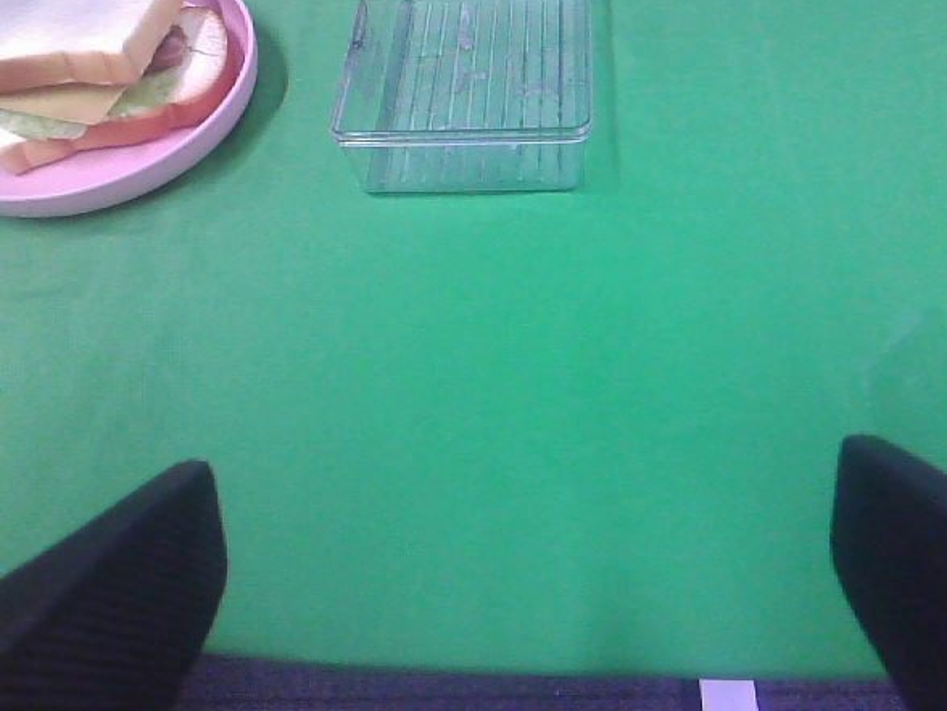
<question>In gripper coordinates, how is the bread slice at (177, 97) offset from the fingertips?</question>
<answer>Left by 0.183m, up by 0.012m, forward by 0.372m.</answer>
<question>How far in front of the end effector tip, along its axis, is the plate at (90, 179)?</question>
<answer>0.349m.</answer>
<question>quick check: the plate left or right of the tool tip</question>
<answer>Left.</answer>
